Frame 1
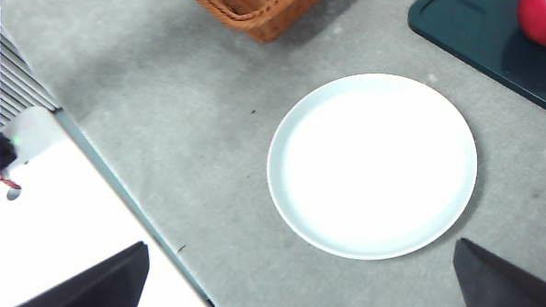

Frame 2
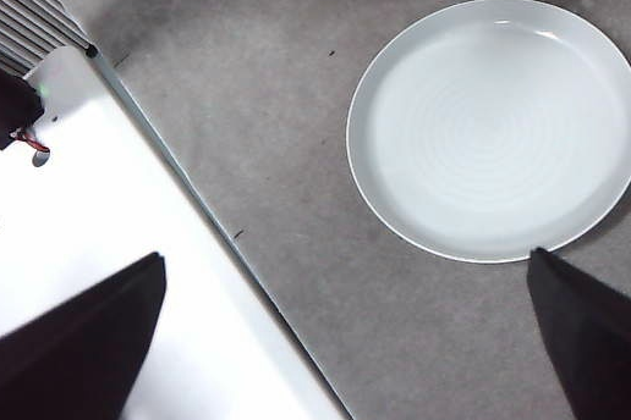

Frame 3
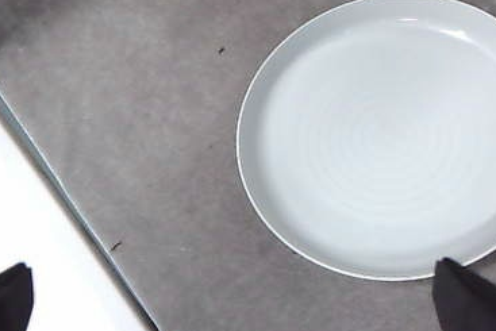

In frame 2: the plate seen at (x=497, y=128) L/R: right
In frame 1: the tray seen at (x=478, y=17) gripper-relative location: 18.5 cm to the right, then 4.7 cm up, then 35.3 cm forward
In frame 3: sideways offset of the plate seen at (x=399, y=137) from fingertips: 10.1 cm to the right
